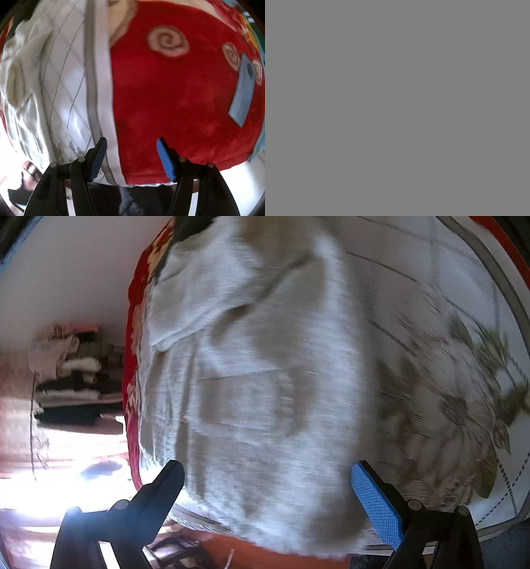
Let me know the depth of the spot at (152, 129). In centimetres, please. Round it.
13 cm
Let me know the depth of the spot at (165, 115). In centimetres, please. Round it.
12 cm
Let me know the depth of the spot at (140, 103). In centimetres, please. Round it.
13 cm
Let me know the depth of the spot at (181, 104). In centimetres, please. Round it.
12 cm
